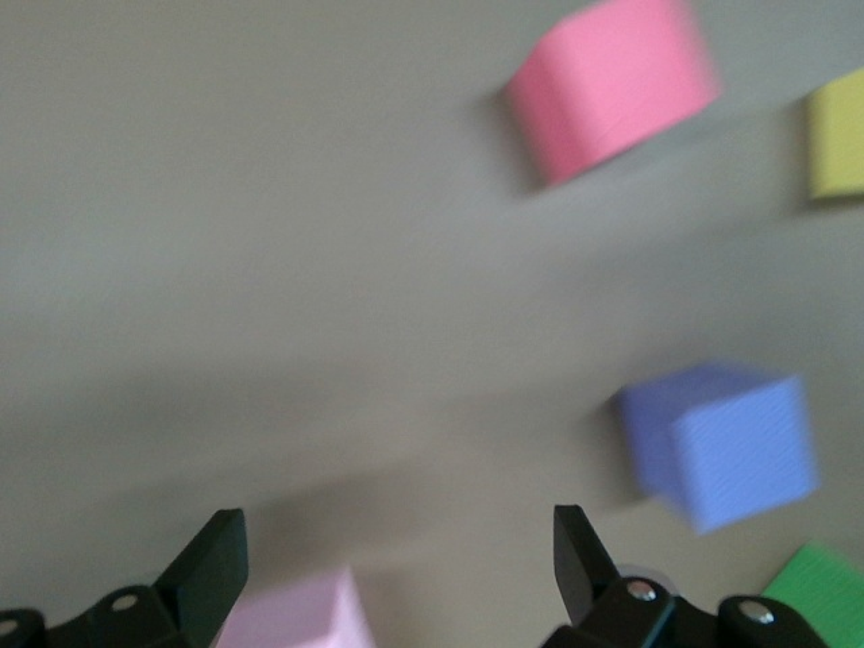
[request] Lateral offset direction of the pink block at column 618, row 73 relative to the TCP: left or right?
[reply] Right
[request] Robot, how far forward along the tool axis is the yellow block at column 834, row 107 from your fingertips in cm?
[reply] 15.0 cm
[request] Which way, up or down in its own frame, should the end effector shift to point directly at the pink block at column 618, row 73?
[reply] Up
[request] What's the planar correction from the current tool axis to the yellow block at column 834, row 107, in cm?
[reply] 24.0 cm right, 16.8 cm up
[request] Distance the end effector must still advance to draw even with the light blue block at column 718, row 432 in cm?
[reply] 7.7 cm
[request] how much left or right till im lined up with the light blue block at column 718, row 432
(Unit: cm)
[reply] 14.4 cm right
